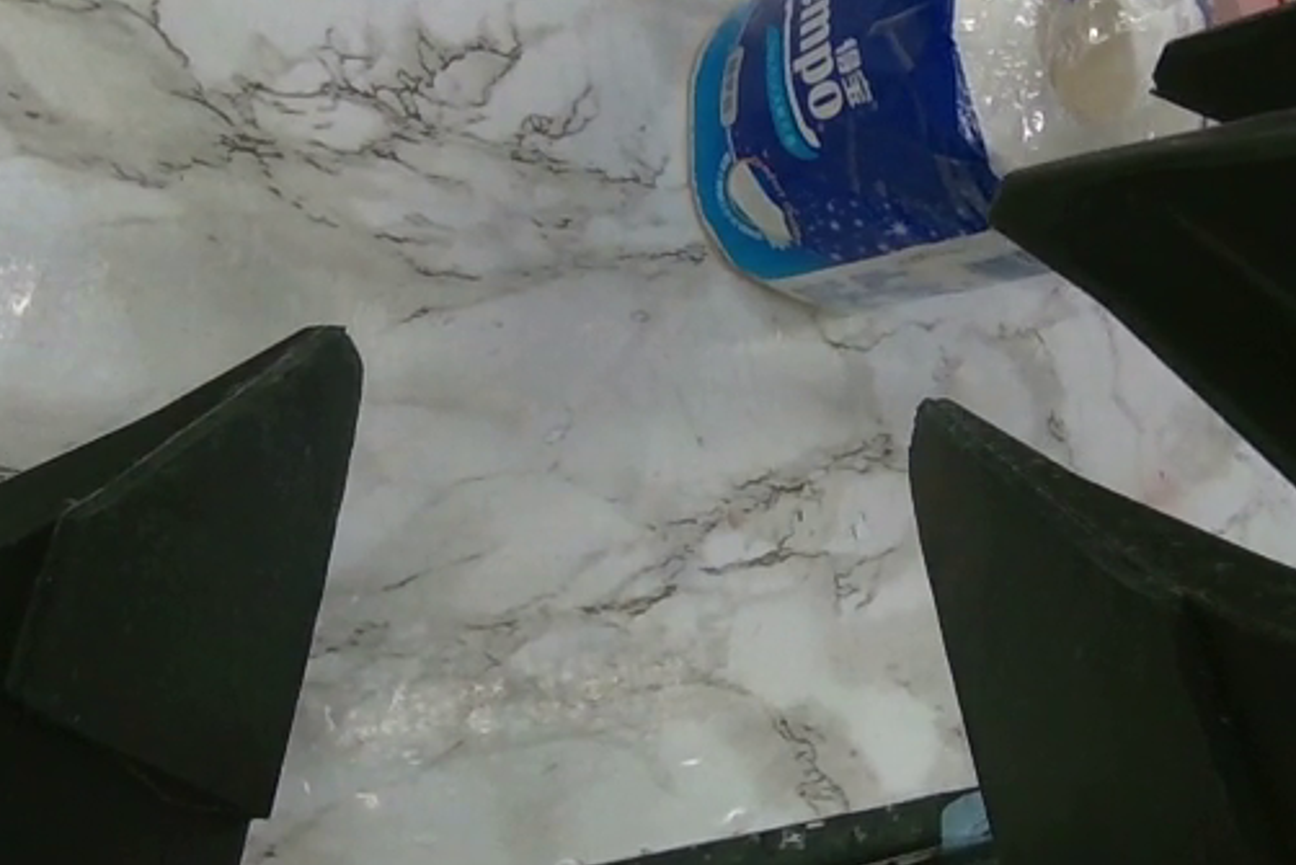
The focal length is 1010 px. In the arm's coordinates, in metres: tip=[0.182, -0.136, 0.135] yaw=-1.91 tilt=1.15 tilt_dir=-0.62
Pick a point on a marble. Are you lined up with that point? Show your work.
Marble: at (274, 1)
Going straight down, the gripper lands at: (377, 458)
Error right in the image ≈ -0.033 m
Error up in the image ≈ 0.115 m
Image right, in the arm's axes = (cos(yaw), sin(yaw)) = (cos(-1.91), sin(-1.91)) = (-0.333, -0.943)
Image up, in the arm's axes = (-sin(yaw), cos(yaw)) = (0.943, -0.333)
Move = error right × image right + error up × image up = -0.033 × (-0.333, -0.943) + 0.115 × (0.943, -0.333) = (0.119, -0.007) m
Target = tip + move = (0.182, -0.136) + (0.119, -0.007) = (0.301, -0.143) m
Distance to move = √(0.119² + (-0.007)²) = 0.119 m
Lined up (within 0.02 m)? 0.119 ≥ 0.02, so no
